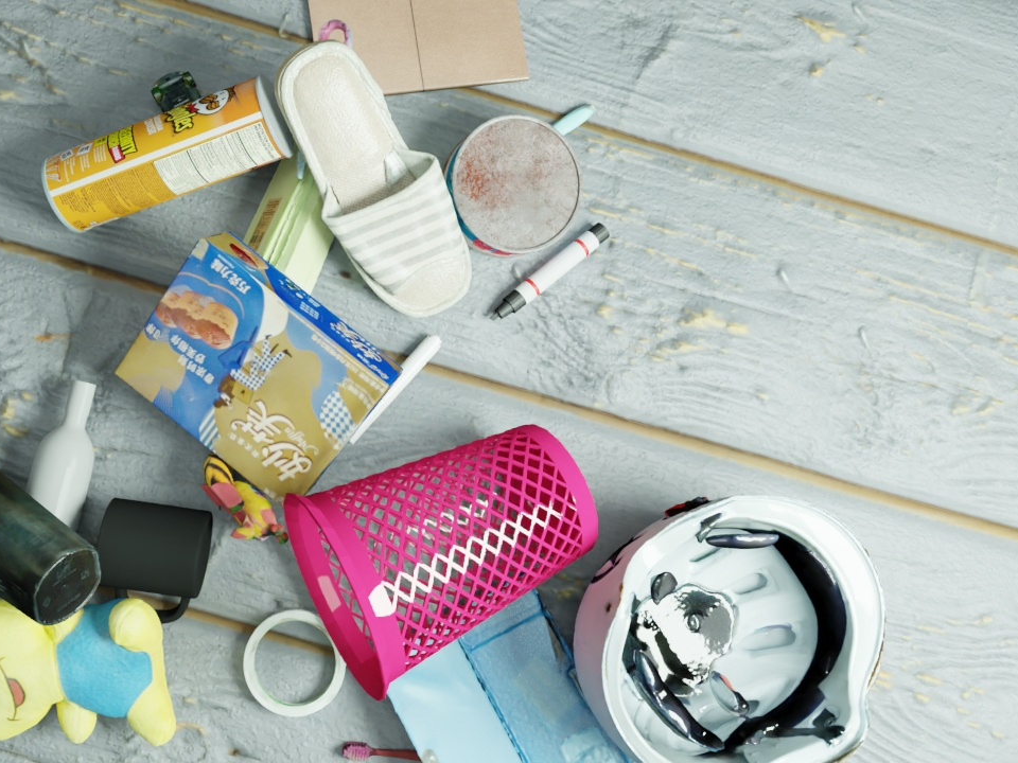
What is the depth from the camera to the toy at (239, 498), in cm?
87.6
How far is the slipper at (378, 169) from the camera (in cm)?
87.2
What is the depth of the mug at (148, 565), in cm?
87.1
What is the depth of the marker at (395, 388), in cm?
92.6
